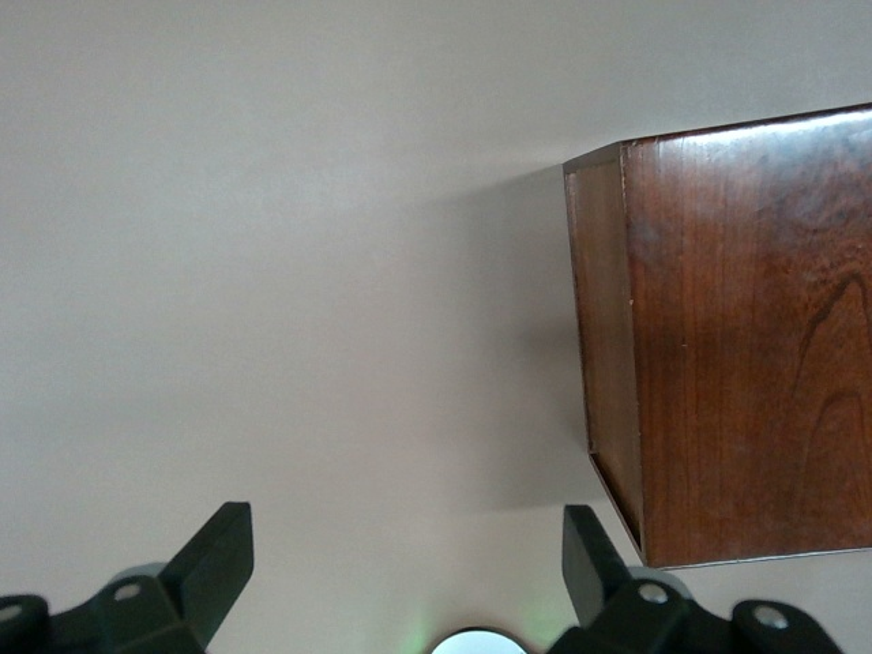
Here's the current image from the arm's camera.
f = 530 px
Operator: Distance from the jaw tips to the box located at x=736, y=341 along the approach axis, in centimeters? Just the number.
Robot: 22.9
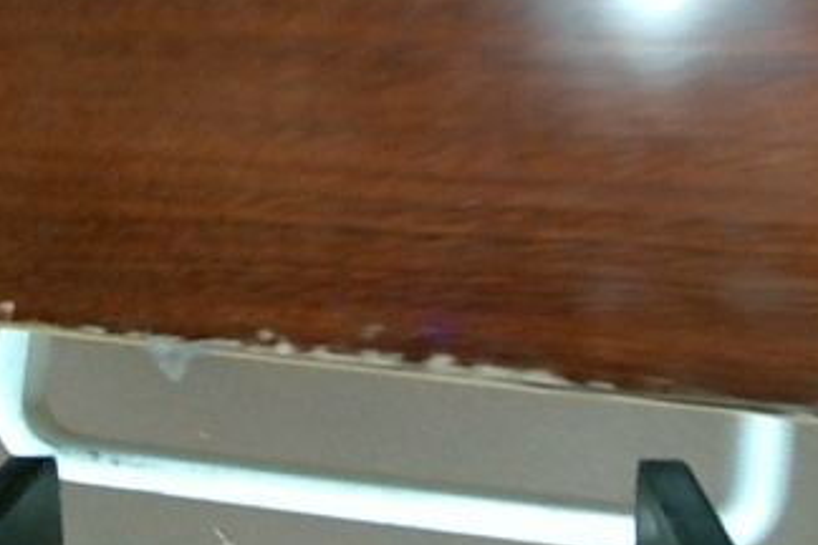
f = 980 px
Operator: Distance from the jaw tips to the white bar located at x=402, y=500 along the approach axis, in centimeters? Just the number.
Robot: 3.5
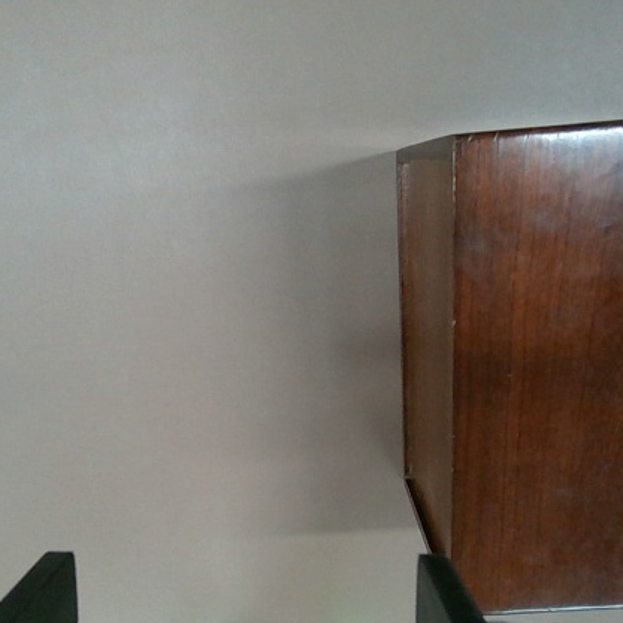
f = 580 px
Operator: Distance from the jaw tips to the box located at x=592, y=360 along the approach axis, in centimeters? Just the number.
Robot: 21.6
